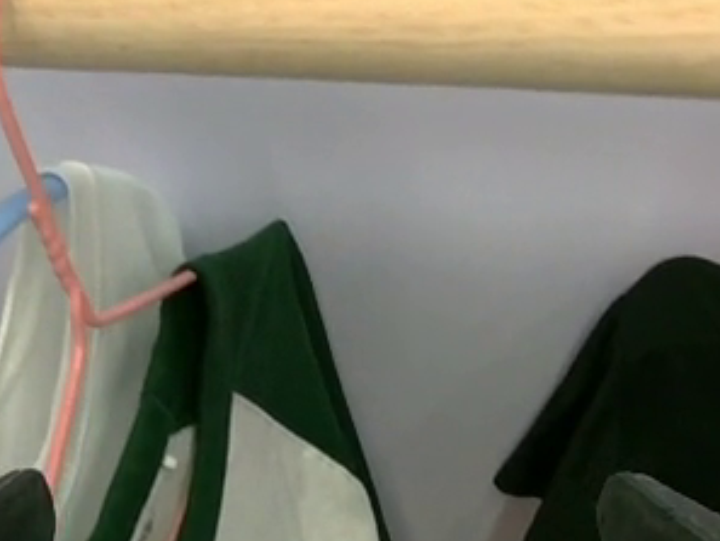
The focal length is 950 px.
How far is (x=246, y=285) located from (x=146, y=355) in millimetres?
62

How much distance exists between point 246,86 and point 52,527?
1.097 ft

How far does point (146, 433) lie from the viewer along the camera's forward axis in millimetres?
347

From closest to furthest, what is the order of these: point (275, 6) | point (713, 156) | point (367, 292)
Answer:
point (275, 6)
point (713, 156)
point (367, 292)

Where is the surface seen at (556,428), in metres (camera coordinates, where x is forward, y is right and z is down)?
(0.535, 0.112, 0.090)

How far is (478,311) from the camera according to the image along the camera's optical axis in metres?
0.515

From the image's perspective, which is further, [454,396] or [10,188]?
[454,396]

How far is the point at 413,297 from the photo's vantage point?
513 millimetres

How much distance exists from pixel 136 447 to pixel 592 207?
259 mm

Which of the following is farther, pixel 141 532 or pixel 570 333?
pixel 570 333

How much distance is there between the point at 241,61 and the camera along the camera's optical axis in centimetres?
23.5

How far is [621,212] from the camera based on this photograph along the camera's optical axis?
1.568 feet

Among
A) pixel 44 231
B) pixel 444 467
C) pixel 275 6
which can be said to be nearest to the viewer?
pixel 275 6

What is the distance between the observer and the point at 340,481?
0.488 metres

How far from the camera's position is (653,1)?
0.228 metres

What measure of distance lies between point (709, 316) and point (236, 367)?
0.209 meters

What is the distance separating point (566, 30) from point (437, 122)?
0.761ft

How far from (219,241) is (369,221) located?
80 millimetres

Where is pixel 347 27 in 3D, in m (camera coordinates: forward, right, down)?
(0.230, -0.003, -0.056)

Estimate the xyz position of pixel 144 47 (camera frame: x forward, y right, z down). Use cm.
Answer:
(23.4, -5.2, -5.3)

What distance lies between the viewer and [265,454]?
42.4 cm

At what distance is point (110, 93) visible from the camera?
462 mm

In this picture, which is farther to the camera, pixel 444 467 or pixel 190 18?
pixel 444 467
